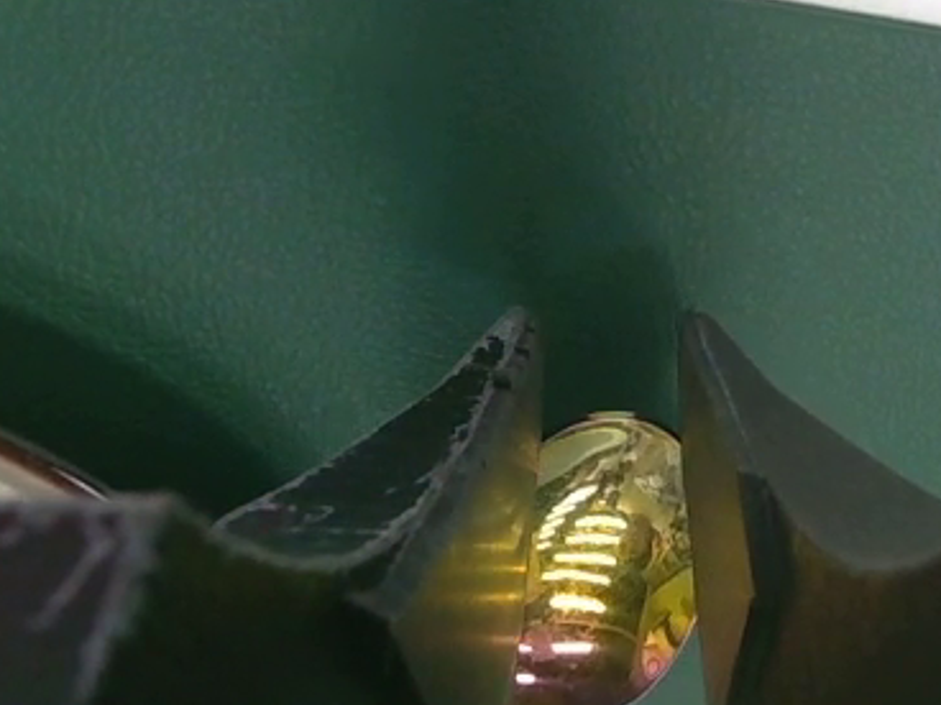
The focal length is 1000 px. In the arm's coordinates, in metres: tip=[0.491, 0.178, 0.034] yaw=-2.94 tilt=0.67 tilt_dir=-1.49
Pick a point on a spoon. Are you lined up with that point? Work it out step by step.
Spoon: pixel (607, 583)
Going straight down, the gripper lands at: (605, 311)
Error right in the picture ≈ -0.002 m
Error up in the picture ≈ -0.034 m
Picture right, in the arm's axes = (cos(yaw), sin(yaw)) = (cos(-2.94), sin(-2.94)) = (-0.980, -0.200)
Picture up, in the arm's axes = (-sin(yaw), cos(yaw)) = (0.200, -0.980)
Move = error right · picture right + error up · picture up = -0.002 · (-0.980, -0.200) + (-0.034) · (0.200, -0.980) = (-0.005, 0.034) m
New position = tip + move = (0.491, 0.178) + (-0.005, 0.034) = (0.486, 0.212) m
Distance to move = √((-0.005)² + 0.034²) = 0.034 m
Lined up (within 0.02 m)? 0.034 ≥ 0.02, so no
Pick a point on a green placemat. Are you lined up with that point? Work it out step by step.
Green placemat: pixel (170, 192)
Going straight down, the gripper lands at: (605, 311)
Error right in the picture ≈ -0.065 m
Error up in the picture ≈ 0.019 m
Picture right, in the arm's axes = (cos(yaw), sin(yaw)) = (cos(-2.94), sin(-2.94)) = (-0.980, -0.200)
Picture up, in the arm's axes = (-sin(yaw), cos(yaw)) = (0.200, -0.980)
Move = error right · picture right + error up · picture up = -0.065 · (-0.980, -0.200) + 0.019 · (0.200, -0.980) = (0.068, -0.006) m
New position = tip + move = (0.491, 0.178) + (0.068, -0.006) = (0.559, 0.172) m
Distance to move = √(0.068² + (-0.006)²) = 0.068 m
Lined up (within 0.02 m)? 0.068 ≥ 0.02, so no
